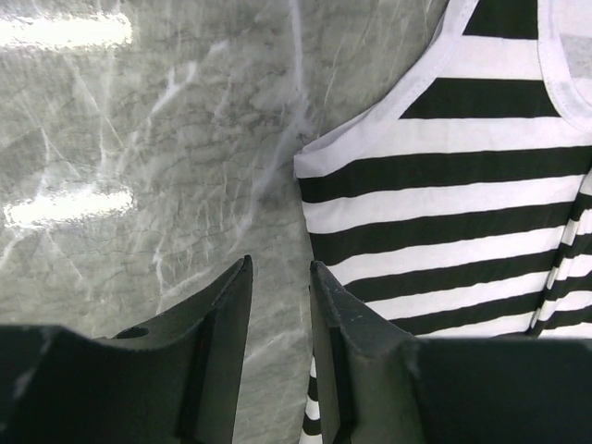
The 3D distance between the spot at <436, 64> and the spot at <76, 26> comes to 15.3 cm.
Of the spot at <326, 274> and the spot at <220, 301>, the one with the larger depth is the spot at <326, 274>.
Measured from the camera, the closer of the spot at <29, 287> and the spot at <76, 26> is the spot at <76, 26>.
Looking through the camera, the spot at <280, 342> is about 22.8 cm away.
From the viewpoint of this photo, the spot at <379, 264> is 21.9 cm away.
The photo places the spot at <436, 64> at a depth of 17.3 cm.
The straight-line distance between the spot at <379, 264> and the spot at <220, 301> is 14.2 cm.
